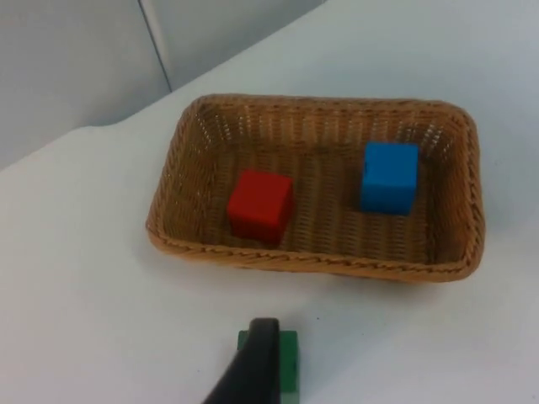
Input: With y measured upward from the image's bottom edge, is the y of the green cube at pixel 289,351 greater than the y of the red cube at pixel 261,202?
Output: no
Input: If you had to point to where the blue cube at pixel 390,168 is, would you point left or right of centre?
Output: right
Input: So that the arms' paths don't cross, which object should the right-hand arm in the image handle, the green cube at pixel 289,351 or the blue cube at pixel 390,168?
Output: the blue cube
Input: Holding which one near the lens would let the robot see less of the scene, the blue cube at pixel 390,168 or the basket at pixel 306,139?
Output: the basket
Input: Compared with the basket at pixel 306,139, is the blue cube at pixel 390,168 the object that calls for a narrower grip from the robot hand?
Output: yes
